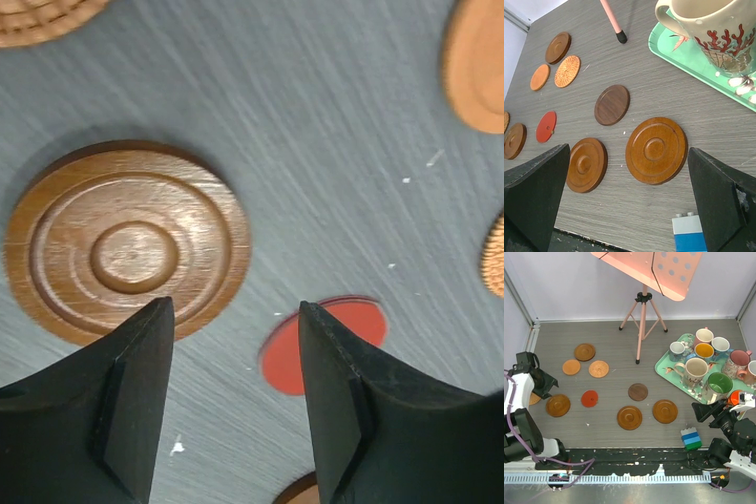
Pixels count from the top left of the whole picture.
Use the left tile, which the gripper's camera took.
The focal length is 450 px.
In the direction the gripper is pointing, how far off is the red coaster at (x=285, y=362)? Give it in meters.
0.050

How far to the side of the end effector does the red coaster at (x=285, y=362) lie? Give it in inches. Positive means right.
1.2

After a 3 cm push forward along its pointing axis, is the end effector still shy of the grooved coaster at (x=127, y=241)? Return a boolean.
true

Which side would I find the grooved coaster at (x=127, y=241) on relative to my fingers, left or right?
left

